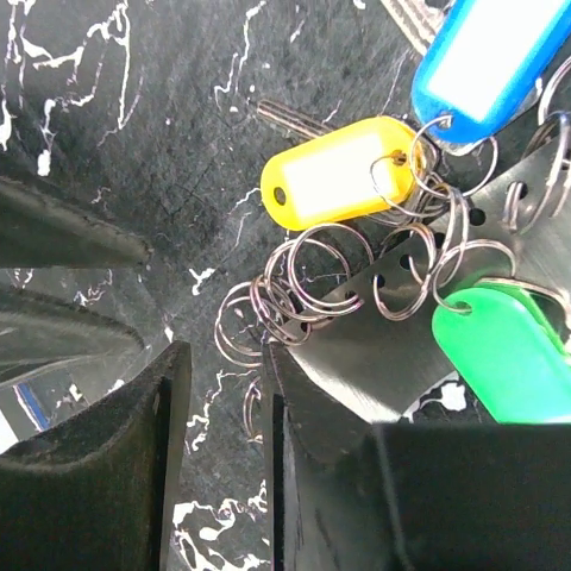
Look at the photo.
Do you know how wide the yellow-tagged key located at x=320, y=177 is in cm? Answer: ~2.2cm
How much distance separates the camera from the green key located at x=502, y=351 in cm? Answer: ~11.3cm
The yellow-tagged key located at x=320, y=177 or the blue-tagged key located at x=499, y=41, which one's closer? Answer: the blue-tagged key
